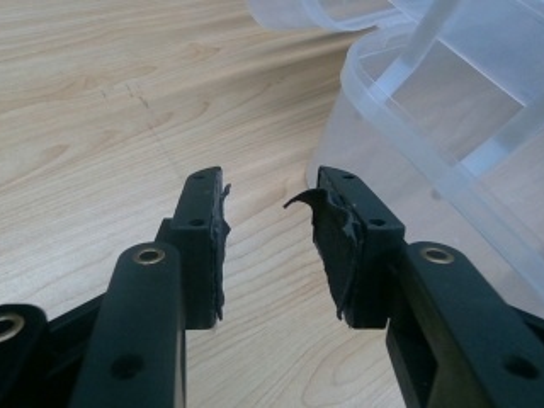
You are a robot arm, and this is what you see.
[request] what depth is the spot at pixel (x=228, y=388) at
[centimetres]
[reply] 19.5
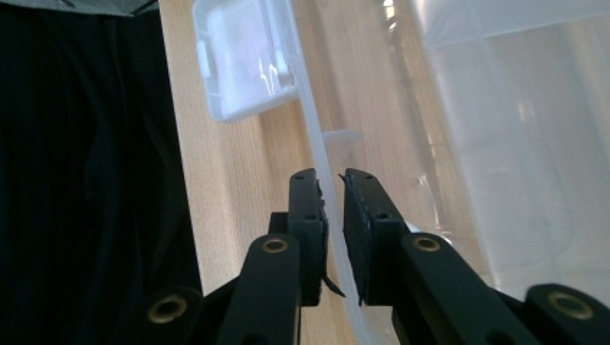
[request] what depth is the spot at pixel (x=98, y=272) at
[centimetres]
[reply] 22.2
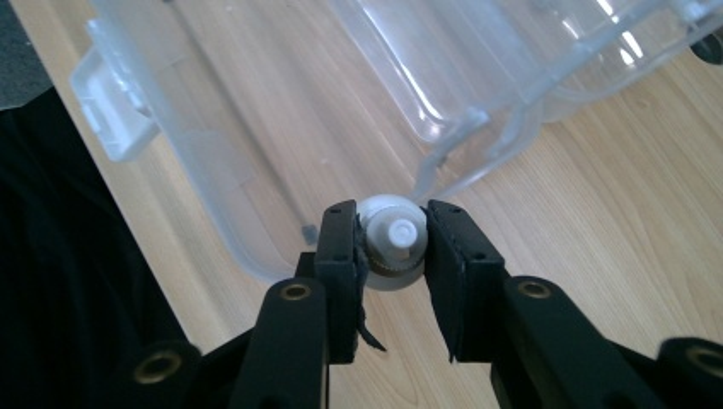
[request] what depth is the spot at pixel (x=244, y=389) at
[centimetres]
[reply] 4.8
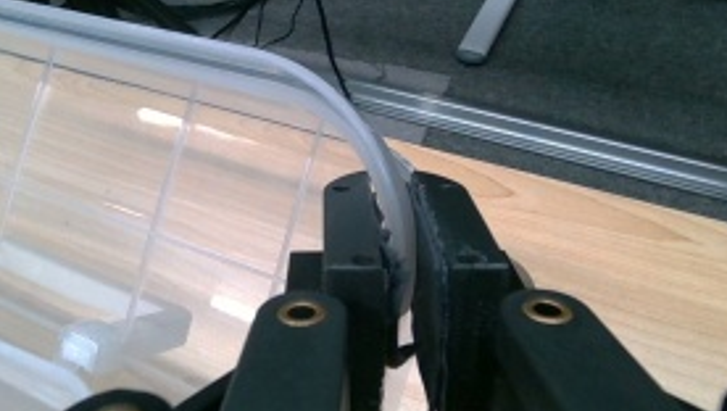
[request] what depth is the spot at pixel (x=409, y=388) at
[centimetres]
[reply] 27.4
